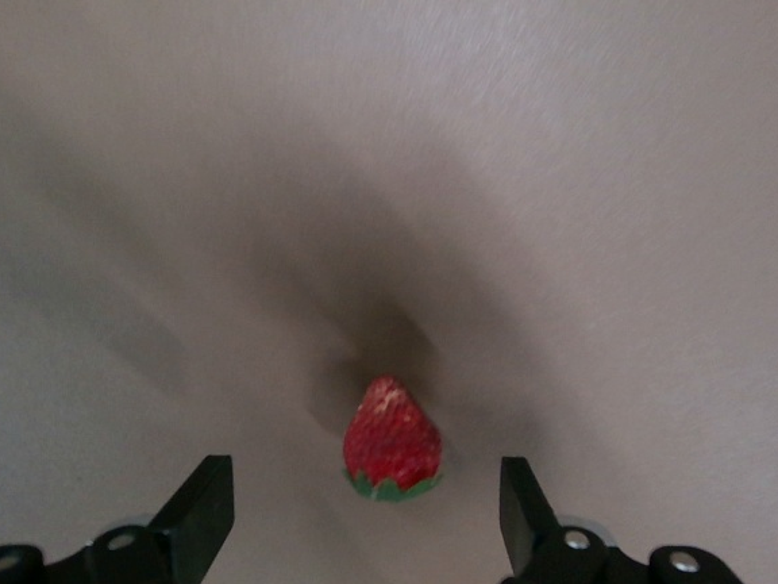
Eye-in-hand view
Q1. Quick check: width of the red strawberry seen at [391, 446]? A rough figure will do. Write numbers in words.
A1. Twenty-nine millimetres

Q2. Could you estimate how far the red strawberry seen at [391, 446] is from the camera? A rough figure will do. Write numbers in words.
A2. One hundred fifty-two millimetres

